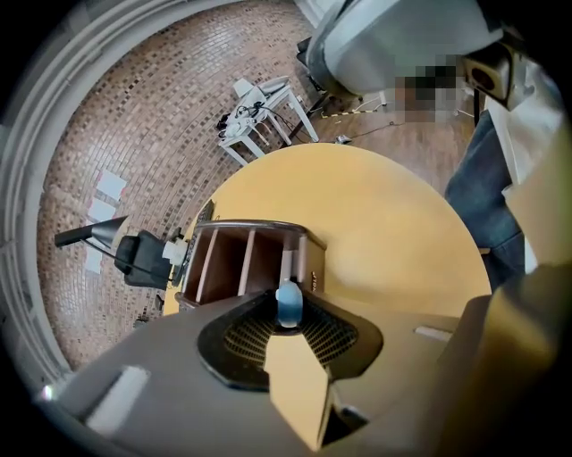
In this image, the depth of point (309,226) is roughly 22 centimetres.
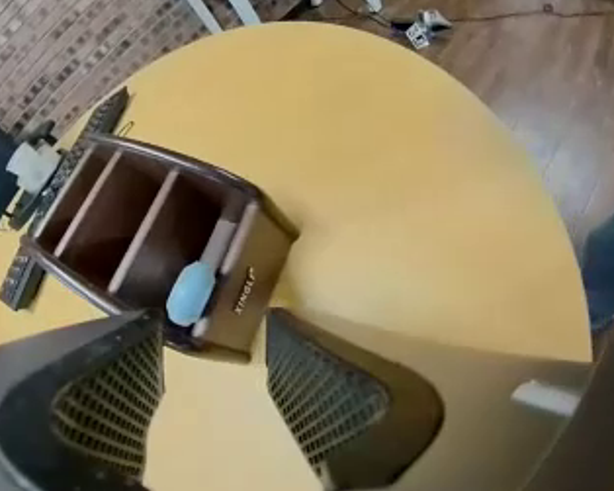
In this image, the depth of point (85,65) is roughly 105 centimetres.
